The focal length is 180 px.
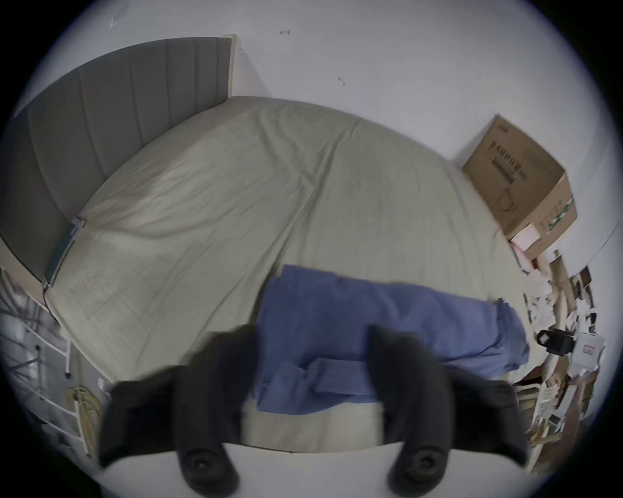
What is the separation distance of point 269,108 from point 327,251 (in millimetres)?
729

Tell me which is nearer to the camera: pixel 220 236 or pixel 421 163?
pixel 220 236

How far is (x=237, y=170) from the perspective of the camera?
0.343m

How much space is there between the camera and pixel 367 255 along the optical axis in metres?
0.269

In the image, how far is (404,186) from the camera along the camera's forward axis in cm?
38.9

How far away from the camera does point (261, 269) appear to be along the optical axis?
23.1 cm

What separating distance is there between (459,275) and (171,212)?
0.542m

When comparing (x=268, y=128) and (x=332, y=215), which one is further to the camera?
(x=268, y=128)

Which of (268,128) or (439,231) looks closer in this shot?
(439,231)

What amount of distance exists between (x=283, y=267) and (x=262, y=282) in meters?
0.033

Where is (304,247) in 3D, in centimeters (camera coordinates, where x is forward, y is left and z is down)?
(26.1, 1.1, -0.3)

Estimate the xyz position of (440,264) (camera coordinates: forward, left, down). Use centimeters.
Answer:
(28.2, -23.2, 2.6)

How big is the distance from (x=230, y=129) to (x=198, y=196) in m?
0.337

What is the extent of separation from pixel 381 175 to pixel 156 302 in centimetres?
49.4

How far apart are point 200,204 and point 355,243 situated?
273 millimetres

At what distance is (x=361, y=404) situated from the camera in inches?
6.16

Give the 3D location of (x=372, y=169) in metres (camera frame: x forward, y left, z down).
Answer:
(0.406, -0.146, -0.197)

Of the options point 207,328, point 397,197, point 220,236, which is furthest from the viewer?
point 397,197

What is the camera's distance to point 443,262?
285 mm

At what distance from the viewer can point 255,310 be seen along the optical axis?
0.202m

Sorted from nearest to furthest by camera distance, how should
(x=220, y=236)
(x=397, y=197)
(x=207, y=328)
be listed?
(x=207, y=328) → (x=220, y=236) → (x=397, y=197)

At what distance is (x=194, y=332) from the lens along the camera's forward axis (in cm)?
17.3

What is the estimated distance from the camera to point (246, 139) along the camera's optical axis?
42.4 cm
